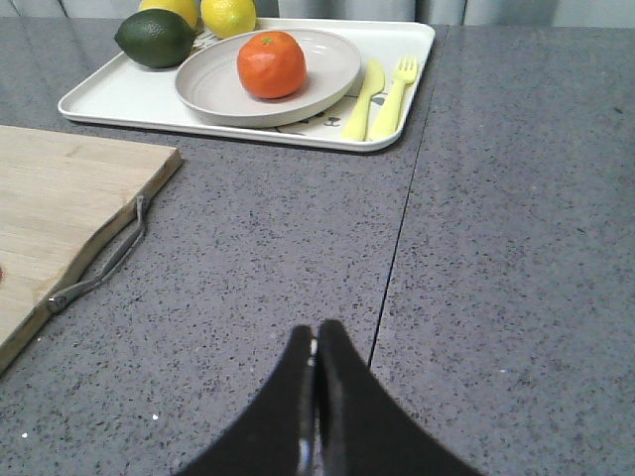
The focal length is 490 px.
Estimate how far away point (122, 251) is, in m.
0.372
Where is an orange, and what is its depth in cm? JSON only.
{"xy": [272, 64], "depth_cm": 48.2}
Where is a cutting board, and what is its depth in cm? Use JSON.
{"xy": [71, 187], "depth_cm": 41.8}
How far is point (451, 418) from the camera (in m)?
0.262
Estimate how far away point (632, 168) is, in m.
0.398
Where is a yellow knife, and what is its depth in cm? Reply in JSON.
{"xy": [353, 131], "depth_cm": 45.8}
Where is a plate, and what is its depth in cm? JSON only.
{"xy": [208, 84], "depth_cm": 56.1}
